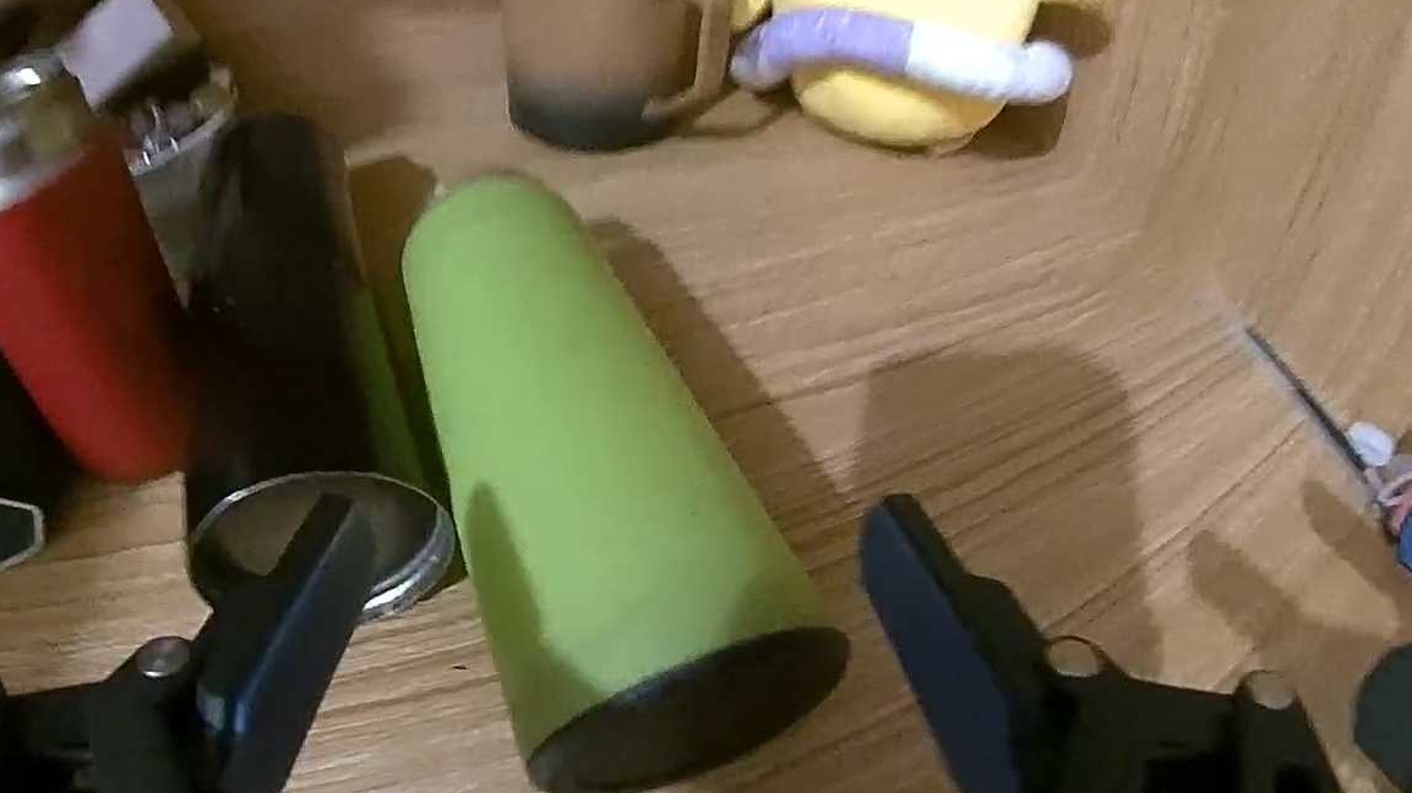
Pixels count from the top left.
### If columns are counted from the image's right edge, is the green cup @ (608, 485)'s column number minus the red flask @ (56, 301)'s negative or positive?
negative

### Someone behind the camera is looking at the red flask @ (56, 301). Which way should they turn their head to see the black tumbler @ (289, 301), left or right?
right

### If the rule is 'grab the brown mug @ (595, 20) unless it is closer to the camera than the green cup @ (608, 485)', should the brown mug @ (595, 20) be grabbed?
yes

### If you cropped inward from the right edge of this photo, which would be cut off first, the yellow chick plush @ (901, 7) or the brown mug @ (595, 20)?
the yellow chick plush

### At a constant speed, which of the red flask @ (56, 301) or the brown mug @ (595, 20) would the camera reach later if heading straight for it?
the brown mug

### In the picture, if the yellow chick plush @ (901, 7) slid a little to the right, would the sideways gap between the yellow chick plush @ (901, 7) and the brown mug @ (595, 20) widen?
yes

